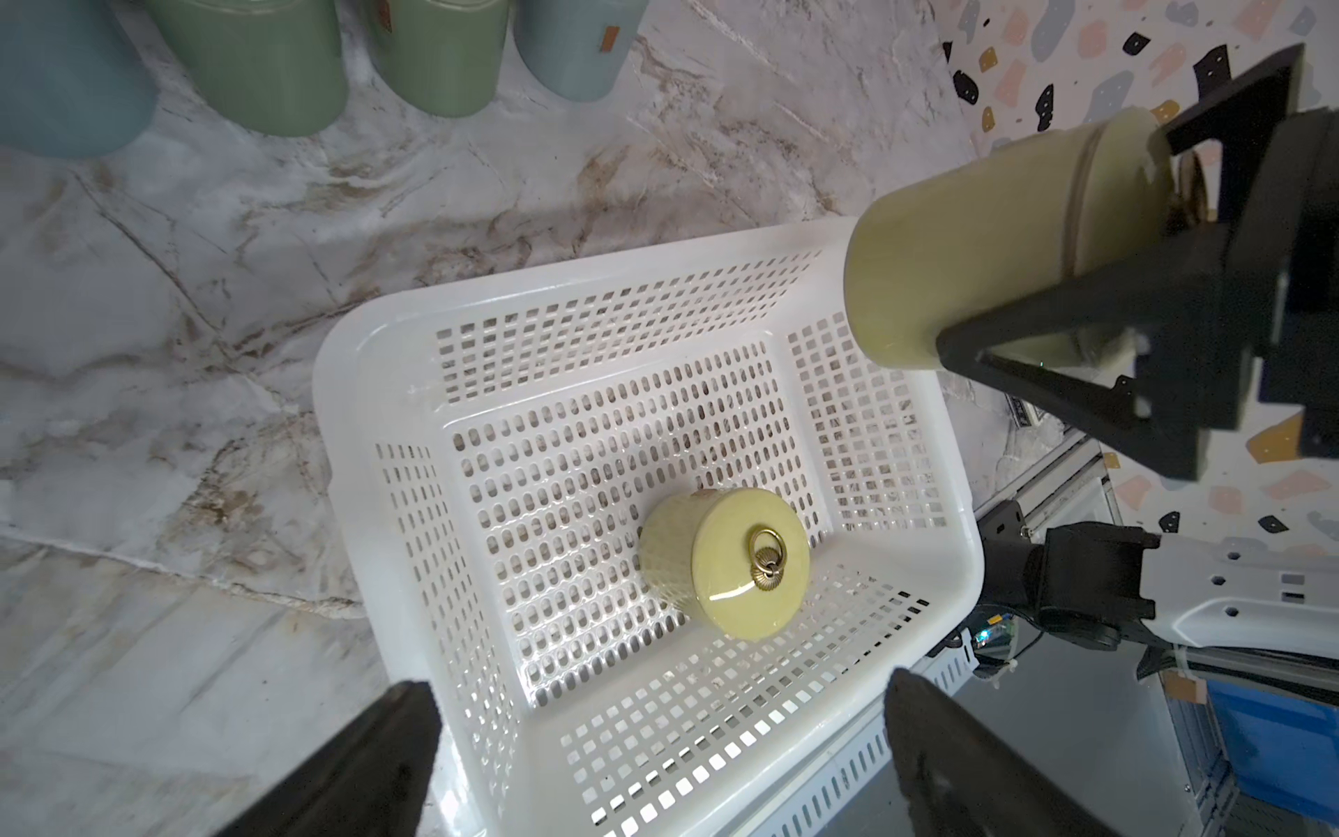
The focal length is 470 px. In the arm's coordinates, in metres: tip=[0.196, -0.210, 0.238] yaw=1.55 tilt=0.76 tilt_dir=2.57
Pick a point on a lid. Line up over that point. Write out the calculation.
Lid: at (750, 545)
Where the gripper would land: (505, 576)
Gap right in the image ≈ 0.115 m
Gap up in the image ≈ 0.018 m
Image right, in the arm's axes = (cos(yaw), sin(yaw)) = (cos(1.55), sin(1.55)) = (0.021, 1.000)
Image up, in the arm's axes = (-sin(yaw), cos(yaw)) = (-1.000, 0.021)
Move = gap right × image right + gap up × image up = 0.115 × (0.021, 1.000) + 0.018 × (-1.000, 0.021) = (-0.016, 0.115) m
Goal = tip + move = (0.196, -0.210) + (-0.016, 0.115) = (0.180, -0.095) m
Length of the move = √((-0.016)² + 0.115²) = 0.116 m
Lined up before the move (within 0.02 m)? 0.116 ≥ 0.02, so no
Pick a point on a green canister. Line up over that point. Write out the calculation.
Green canister: at (434, 39)
Where the gripper would land: (505, 576)
Gap right in the image ≈ -0.059 m
Gap up in the image ≈ 0.271 m
Image right, in the arm's axes = (cos(yaw), sin(yaw)) = (cos(1.55), sin(1.55)) = (0.021, 1.000)
Image up, in the arm's axes = (-sin(yaw), cos(yaw)) = (-1.000, 0.021)
Move = gap right × image right + gap up × image up = -0.059 × (0.021, 1.000) + 0.271 × (-1.000, 0.021) = (-0.272, -0.053) m
Goal = tip + move = (0.196, -0.210) + (-0.272, -0.053) = (-0.076, -0.263) m
Length of the move = √((-0.272)² + (-0.053)²) = 0.277 m
Lined up before the move (within 0.02 m)? 0.277 ≥ 0.02, so no
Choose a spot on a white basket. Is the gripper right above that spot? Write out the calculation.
White basket: at (537, 399)
Where the gripper would land: (505, 576)
Gap right in the image ≈ 0.014 m
Gap up in the image ≈ 0.104 m
Image right, in the arm's axes = (cos(yaw), sin(yaw)) = (cos(1.55), sin(1.55)) = (0.021, 1.000)
Image up, in the arm's axes = (-sin(yaw), cos(yaw)) = (-1.000, 0.021)
Move = gap right × image right + gap up × image up = 0.014 × (0.021, 1.000) + 0.104 × (-1.000, 0.021) = (-0.104, 0.016) m
Goal = tip + move = (0.196, -0.210) + (-0.104, 0.016) = (0.092, -0.194) m
Length of the move = √((-0.104)² + 0.016²) = 0.105 m
Lined up (within 0.02 m)? 0.105 ≥ 0.02, so no
